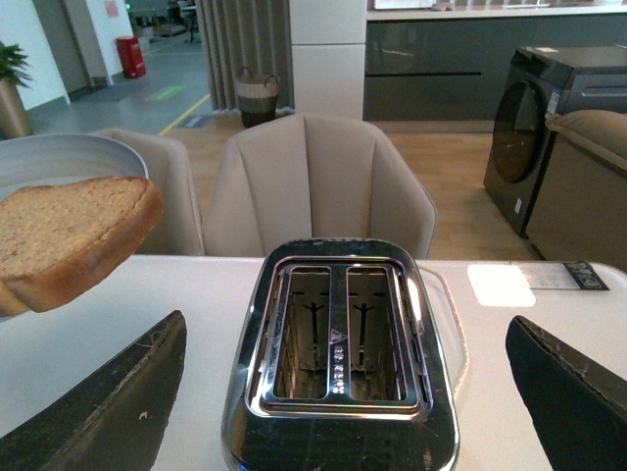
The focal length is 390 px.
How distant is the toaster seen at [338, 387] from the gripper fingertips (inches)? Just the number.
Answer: 7.0
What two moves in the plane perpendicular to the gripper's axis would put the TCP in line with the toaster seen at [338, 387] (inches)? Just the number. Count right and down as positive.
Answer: (0.3, 5.8)
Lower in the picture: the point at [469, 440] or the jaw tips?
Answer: the point at [469, 440]
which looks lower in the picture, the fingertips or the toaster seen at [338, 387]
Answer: the toaster seen at [338, 387]
